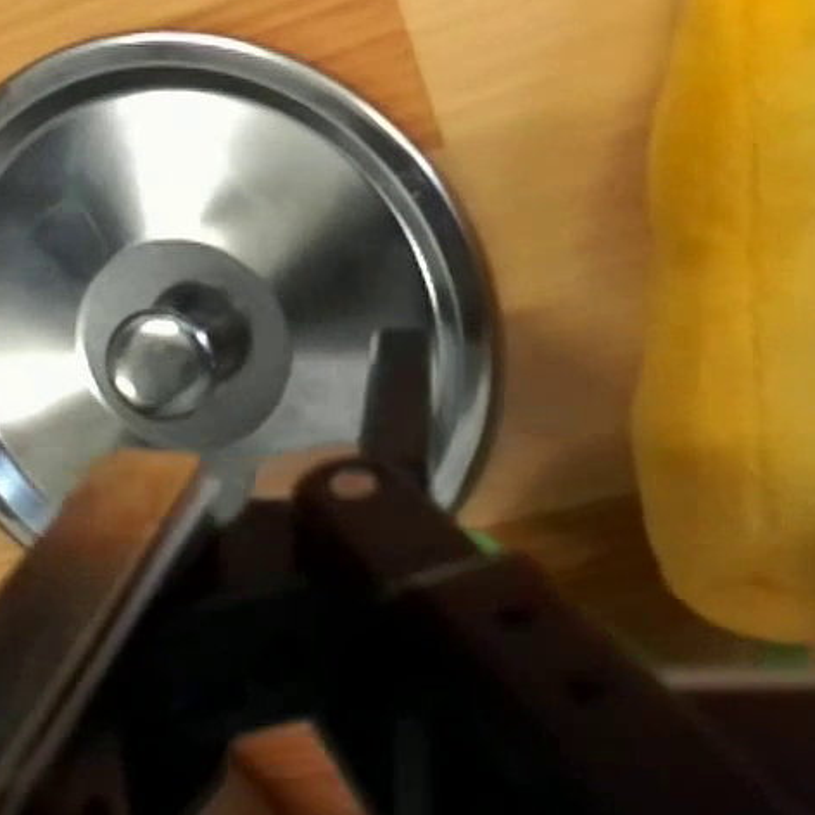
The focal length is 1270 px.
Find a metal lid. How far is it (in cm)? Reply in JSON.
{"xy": [180, 230], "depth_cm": 19.5}
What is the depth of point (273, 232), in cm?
19.2
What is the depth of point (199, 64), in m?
0.188
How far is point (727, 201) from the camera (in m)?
0.155
